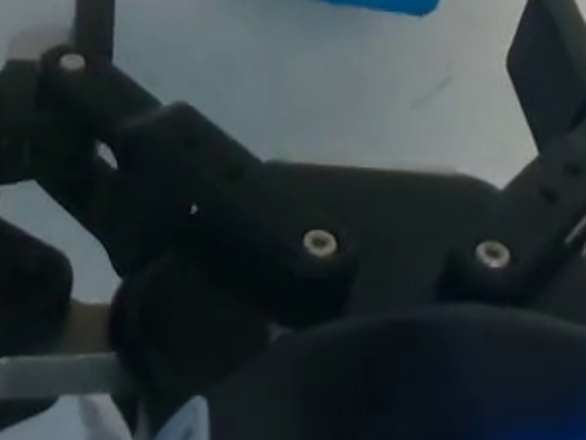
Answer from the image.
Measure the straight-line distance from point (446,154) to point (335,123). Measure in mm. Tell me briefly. The distance is about 40 mm.
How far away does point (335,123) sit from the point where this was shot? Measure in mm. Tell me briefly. Its depth is about 368 mm.
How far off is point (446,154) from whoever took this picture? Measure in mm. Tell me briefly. That's 384 mm.
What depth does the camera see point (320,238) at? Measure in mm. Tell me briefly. About 140 mm.
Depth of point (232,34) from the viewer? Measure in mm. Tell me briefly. Roughly 340 mm from the viewpoint.
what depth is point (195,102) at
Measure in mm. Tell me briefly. That's 353 mm.
